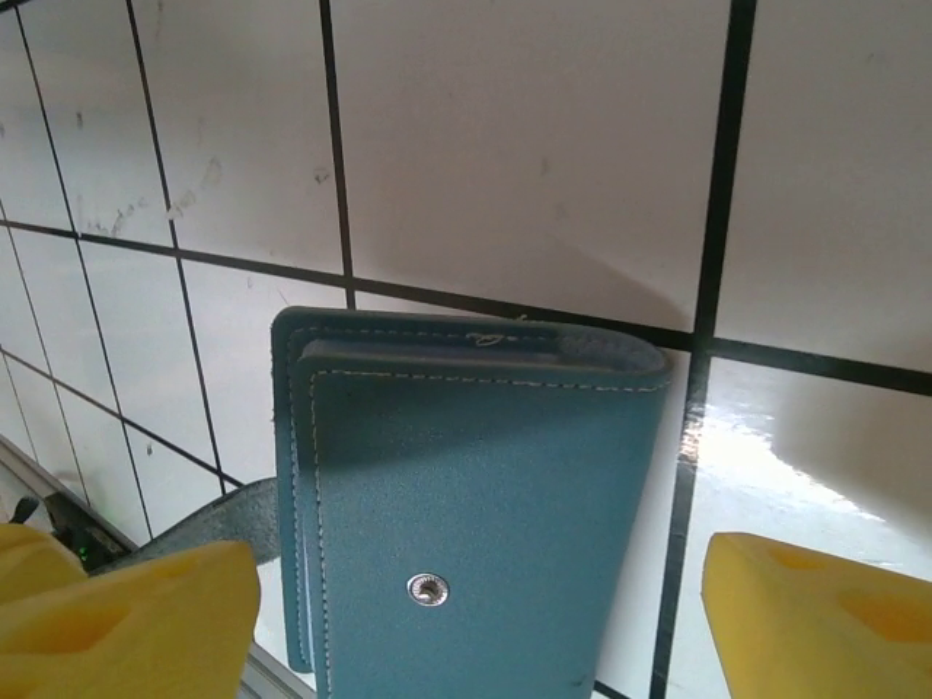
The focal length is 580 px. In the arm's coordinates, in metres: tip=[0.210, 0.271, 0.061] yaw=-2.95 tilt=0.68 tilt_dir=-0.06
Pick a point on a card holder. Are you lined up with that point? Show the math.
Card holder: at (481, 497)
Where the gripper would land if lowered vertically: (559, 499)
Offset right in the image ≈ -0.013 m
Offset up in the image ≈ 0.001 m
Image right, in the arm's axes = (cos(yaw), sin(yaw)) = (cos(-2.95), sin(-2.95)) = (-0.982, -0.190)
Image up, in the arm's axes = (-sin(yaw), cos(yaw)) = (0.190, -0.982)
Move = offset right × image right + offset up × image up = -0.013 × (-0.982, -0.190) + 0.001 × (0.190, -0.982) = (0.013, 0.001) m
Target = tip + move = (0.210, 0.271) + (0.013, 0.001) = (0.223, 0.272) m
Length of the move = √(0.013² + 0.001²) = 0.013 m
Lined up (within 0.02 m)? 0.013 < 0.02, so yes
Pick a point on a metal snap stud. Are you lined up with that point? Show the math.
Metal snap stud: at (425, 590)
Where the gripper would land if lowered vertically: (559, 499)
Offset right in the image ≈ -0.024 m
Offset up in the image ≈ -0.025 m
Image right, in the arm's axes = (cos(yaw), sin(yaw)) = (cos(-2.95), sin(-2.95)) = (-0.982, -0.190)
Image up, in the arm's axes = (-sin(yaw), cos(yaw)) = (0.190, -0.982)
Move = offset right × image right + offset up × image up = -0.024 × (-0.982, -0.190) + (-0.025) × (0.190, -0.982) = (0.019, 0.029) m
Target = tip + move = (0.210, 0.271) + (0.019, 0.029) = (0.229, 0.300) m
Length of the move = √(0.019² + 0.029²) = 0.035 m
Lined up (within 0.02 m)? 0.035 ≥ 0.02, so no
